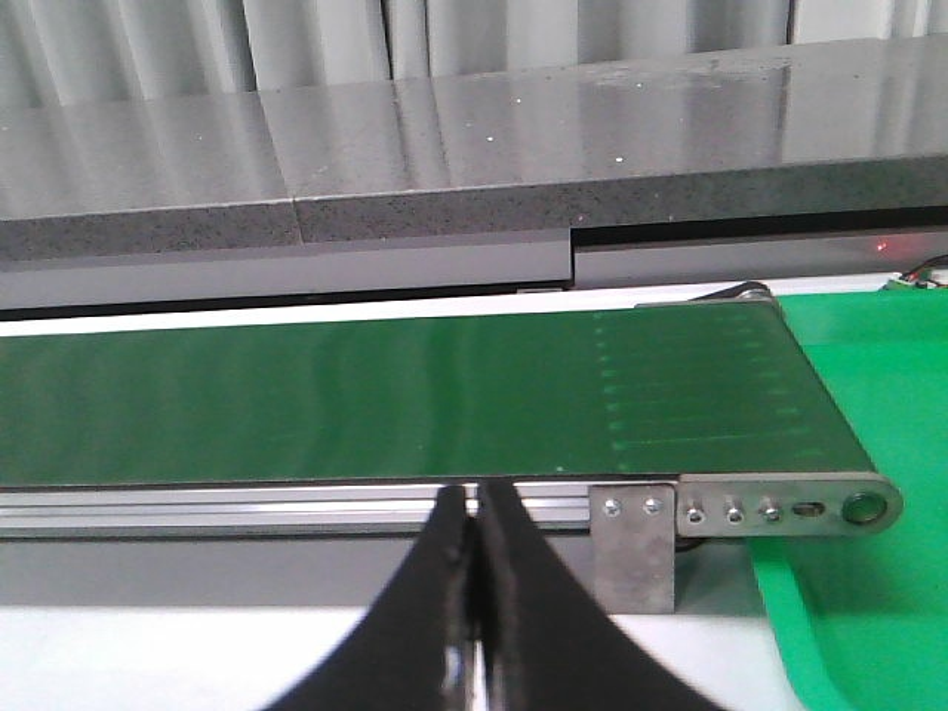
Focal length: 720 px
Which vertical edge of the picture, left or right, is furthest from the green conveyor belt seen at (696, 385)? left
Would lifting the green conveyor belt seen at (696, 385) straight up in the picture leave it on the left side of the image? no
